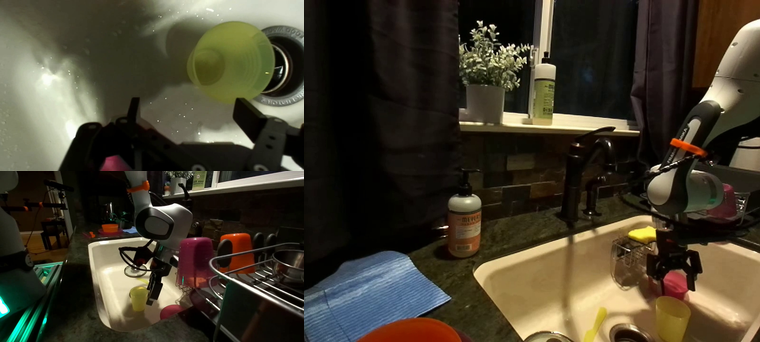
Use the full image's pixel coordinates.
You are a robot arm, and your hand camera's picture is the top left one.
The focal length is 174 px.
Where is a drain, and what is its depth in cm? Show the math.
Location: (281, 102)
Edges: (278, 106), (287, 26)
Span in the image = √((287 − 278)² + (106 − 26)²) = 81 px
Actual span ≈ 11.1 cm
Distance = focal length × actual span ÷ span in the image = 174 × 11.1 ÷ 81 = 23.8 cm
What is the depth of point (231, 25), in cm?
15.7
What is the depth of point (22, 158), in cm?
25.1
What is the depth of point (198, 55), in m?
0.24
